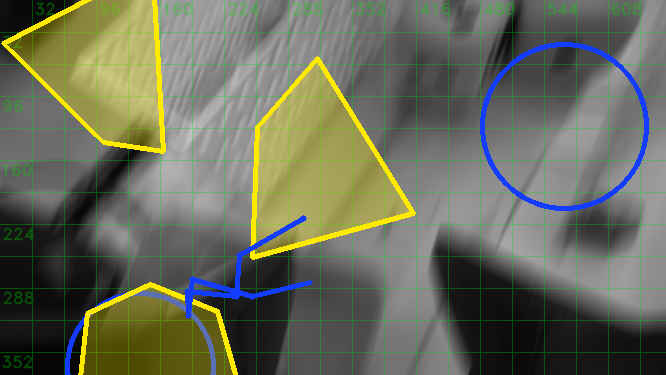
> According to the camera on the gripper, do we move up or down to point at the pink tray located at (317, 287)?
down
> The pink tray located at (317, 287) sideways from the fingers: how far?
26mm left
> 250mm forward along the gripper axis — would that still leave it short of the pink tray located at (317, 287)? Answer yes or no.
no
